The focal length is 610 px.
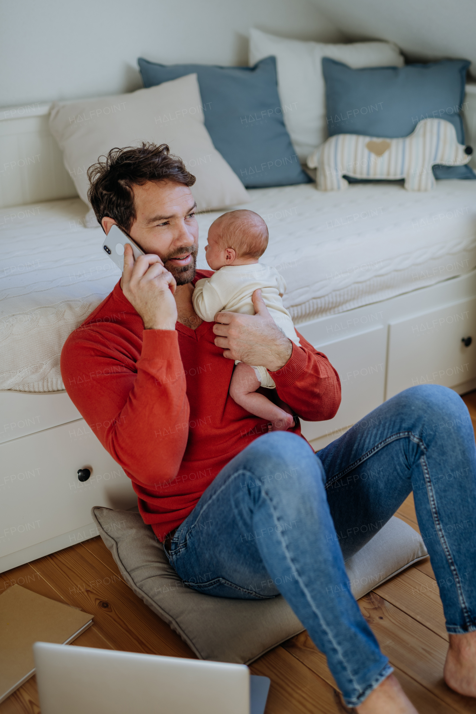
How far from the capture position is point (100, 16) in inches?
85.7

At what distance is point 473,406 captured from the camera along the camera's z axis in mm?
2105

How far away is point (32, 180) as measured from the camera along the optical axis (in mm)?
2205

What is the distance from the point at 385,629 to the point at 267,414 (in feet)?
1.64

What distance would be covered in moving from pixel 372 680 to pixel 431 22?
227 centimetres

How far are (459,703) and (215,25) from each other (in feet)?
7.89

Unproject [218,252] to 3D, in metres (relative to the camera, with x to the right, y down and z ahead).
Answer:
(-0.04, -0.22, 1.30)

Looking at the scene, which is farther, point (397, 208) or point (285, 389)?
point (397, 208)

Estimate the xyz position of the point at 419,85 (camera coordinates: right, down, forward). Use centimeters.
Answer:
(69, -103, 230)

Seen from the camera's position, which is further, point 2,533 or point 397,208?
point 397,208

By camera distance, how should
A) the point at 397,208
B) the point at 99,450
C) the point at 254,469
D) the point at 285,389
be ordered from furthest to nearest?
the point at 397,208
the point at 99,450
the point at 285,389
the point at 254,469

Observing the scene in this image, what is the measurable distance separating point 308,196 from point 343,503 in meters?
1.37

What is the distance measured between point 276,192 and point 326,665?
1.64 m

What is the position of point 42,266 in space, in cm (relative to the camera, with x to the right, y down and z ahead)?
(-50, -23, 155)

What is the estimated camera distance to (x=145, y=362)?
3.44ft

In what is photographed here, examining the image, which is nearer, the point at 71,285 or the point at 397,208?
the point at 71,285

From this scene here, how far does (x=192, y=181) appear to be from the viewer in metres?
1.28

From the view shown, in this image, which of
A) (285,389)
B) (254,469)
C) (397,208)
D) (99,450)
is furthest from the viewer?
(397,208)

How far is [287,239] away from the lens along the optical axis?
1.75 m

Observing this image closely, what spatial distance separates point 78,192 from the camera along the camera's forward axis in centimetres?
213

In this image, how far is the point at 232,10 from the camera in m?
2.44

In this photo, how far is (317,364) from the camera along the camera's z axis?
49.4 inches

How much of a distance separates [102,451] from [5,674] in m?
0.50
